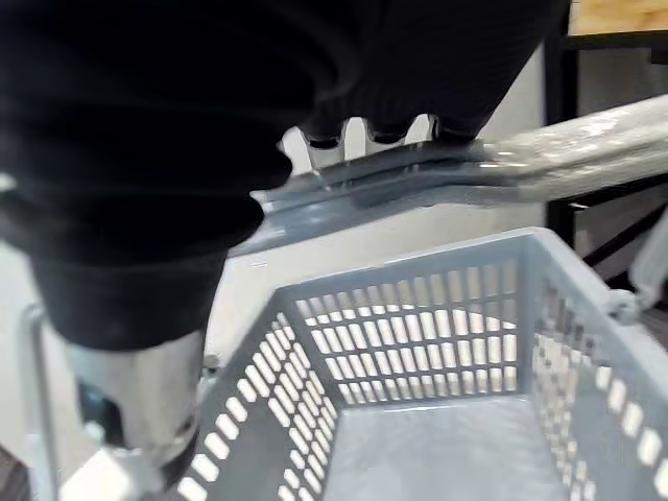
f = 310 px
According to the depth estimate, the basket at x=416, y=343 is 312 millimeters from the camera.
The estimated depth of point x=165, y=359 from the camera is 71 millimeters.
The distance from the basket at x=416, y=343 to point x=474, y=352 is 57 millimeters.
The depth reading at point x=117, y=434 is 77 millimeters.
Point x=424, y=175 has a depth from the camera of 106 millimeters.
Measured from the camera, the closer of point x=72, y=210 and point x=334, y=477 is point x=72, y=210.
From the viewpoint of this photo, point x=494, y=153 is 95 millimeters away.
